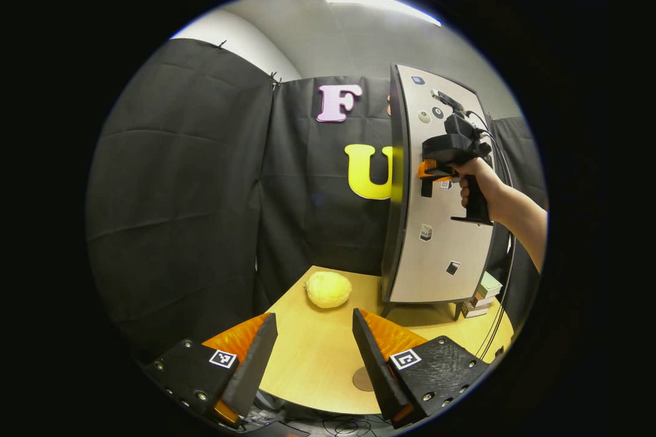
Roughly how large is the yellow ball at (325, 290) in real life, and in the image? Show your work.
True size ≈ 16.4 cm
Edges: (306, 290), (351, 290)
Apparent size = 351 − 306 = 45 px
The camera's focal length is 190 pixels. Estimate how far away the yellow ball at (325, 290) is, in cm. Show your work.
Depth = focal length × true size / apparent size = 190 × 16.4 / 45 = 69.2 cm
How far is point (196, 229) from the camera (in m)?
0.888
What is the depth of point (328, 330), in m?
0.519
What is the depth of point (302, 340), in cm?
46.3
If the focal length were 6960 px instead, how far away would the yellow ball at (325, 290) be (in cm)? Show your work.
Depth = focal length × true size / apparent size = 6960 × 16.4 / 45 = 2536.5 cm
